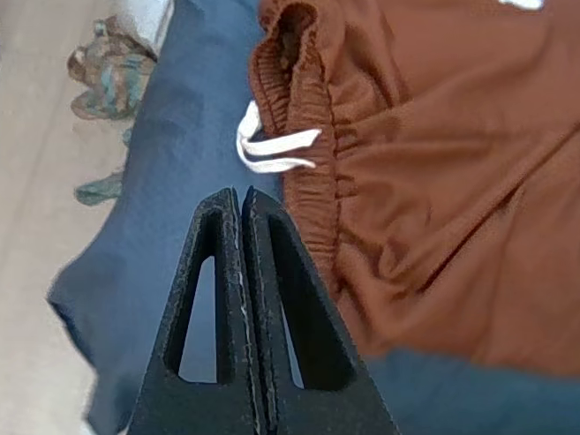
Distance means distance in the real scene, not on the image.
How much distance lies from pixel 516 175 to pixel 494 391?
0.159m

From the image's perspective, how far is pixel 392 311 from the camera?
0.374 meters

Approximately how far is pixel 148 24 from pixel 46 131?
300 mm

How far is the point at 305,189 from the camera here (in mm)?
416

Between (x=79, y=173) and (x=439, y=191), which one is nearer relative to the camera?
(x=439, y=191)

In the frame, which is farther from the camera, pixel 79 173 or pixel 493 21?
pixel 79 173

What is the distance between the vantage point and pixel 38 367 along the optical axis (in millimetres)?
901

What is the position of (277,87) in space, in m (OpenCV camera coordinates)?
(-0.012, -0.102, 0.457)

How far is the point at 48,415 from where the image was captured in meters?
0.871

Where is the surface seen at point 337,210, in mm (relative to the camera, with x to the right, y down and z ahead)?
(31, -4, 413)

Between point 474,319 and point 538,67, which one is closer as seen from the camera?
point 474,319

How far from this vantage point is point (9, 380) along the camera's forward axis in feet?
2.876

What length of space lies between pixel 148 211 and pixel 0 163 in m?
0.771

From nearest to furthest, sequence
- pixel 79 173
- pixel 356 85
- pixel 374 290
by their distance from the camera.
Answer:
1. pixel 374 290
2. pixel 356 85
3. pixel 79 173

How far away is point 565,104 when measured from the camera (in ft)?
1.695

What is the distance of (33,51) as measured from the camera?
1188mm

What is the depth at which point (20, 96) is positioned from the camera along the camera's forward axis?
1132mm

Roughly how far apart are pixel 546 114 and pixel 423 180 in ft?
0.450

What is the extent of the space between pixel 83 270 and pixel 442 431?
306 millimetres

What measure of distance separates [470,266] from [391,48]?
0.664 ft

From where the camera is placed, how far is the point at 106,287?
0.445m

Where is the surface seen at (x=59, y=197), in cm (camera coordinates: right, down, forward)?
(-44.8, -3.9, 105.7)

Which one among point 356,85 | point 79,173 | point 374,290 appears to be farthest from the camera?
point 79,173
